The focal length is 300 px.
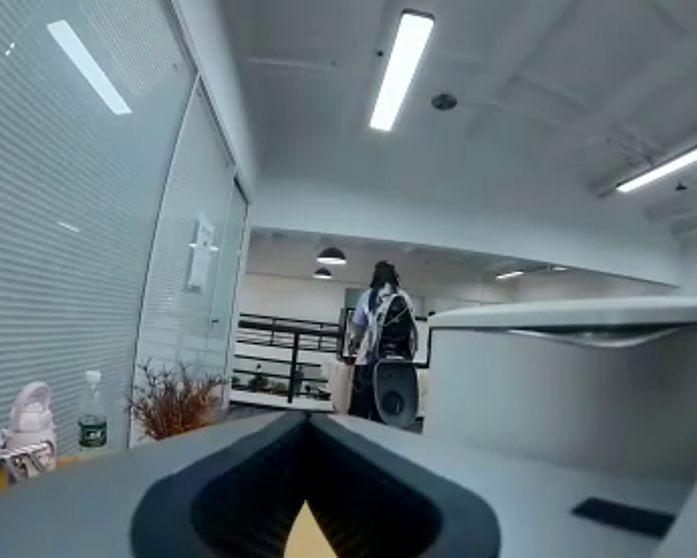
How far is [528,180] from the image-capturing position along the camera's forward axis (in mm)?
4035

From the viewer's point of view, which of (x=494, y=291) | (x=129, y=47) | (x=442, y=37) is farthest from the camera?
(x=494, y=291)

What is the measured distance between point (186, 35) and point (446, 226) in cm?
335.0

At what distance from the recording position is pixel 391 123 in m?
2.406

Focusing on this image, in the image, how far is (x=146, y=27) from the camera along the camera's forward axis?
2.527 ft

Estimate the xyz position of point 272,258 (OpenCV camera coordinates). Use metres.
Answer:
(-1.239, -0.333, 4.882)

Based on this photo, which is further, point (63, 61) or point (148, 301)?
point (148, 301)

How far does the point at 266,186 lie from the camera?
3.364m

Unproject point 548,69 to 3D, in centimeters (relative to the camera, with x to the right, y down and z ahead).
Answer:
(206.3, -204.1, 244.2)

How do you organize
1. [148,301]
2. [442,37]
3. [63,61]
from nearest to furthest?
1. [63,61]
2. [148,301]
3. [442,37]

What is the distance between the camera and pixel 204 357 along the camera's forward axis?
2.124m

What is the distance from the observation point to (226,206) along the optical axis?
2316mm

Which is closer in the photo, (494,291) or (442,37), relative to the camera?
(442,37)

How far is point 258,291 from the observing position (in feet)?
15.687

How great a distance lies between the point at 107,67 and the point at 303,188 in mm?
2839

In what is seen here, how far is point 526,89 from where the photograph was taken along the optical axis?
275.2cm

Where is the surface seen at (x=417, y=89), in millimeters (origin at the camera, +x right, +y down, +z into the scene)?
(791, -2016, 2948)

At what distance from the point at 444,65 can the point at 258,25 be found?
178.9 centimetres

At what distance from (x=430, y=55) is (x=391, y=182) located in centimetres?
151.6

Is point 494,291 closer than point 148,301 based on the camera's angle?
No

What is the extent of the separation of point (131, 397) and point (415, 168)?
3.755 m

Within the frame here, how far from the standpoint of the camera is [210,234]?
1.973 meters

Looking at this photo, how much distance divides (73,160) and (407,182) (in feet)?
11.657
